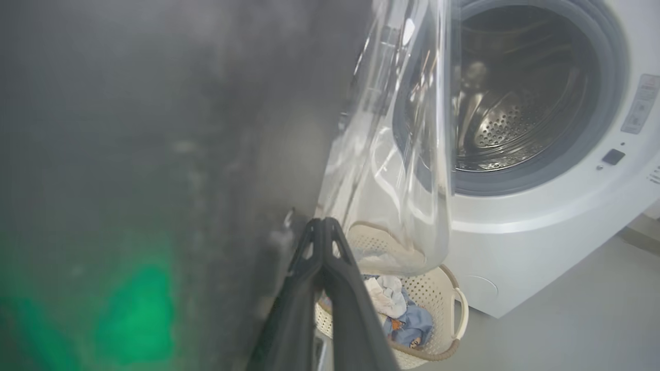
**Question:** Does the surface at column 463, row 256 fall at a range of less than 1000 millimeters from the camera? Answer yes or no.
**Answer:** yes

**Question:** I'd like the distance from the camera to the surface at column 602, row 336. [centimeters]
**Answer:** approximately 61.8 centimeters

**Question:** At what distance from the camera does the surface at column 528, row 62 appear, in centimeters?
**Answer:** approximately 35.7 centimeters

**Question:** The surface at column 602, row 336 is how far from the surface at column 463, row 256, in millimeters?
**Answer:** approximately 522 millimeters

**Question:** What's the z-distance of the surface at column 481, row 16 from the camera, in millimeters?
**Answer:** approximately 332 millimeters

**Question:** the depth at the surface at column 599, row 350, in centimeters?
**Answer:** approximately 58.4 centimeters

